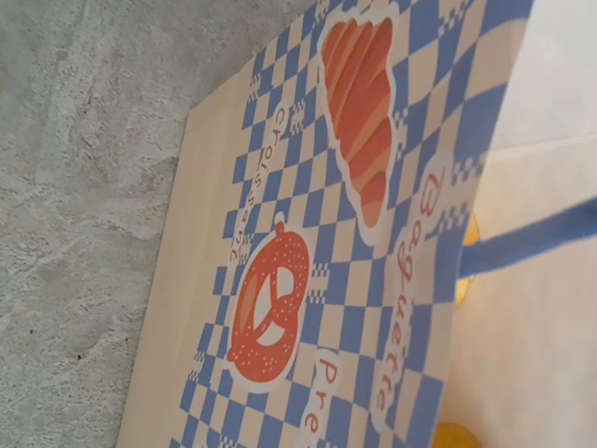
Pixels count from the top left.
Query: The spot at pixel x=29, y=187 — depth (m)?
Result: It's 0.307 m away.
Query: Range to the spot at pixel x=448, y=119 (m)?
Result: That's 0.096 m.
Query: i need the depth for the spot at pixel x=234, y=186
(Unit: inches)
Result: I'd say 9.1 in.
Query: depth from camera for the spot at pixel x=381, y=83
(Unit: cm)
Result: Estimated at 13.5 cm.
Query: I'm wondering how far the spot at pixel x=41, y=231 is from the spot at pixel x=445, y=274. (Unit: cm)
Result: Just about 27.4 cm.
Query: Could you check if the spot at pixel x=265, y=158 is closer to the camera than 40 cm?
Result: Yes
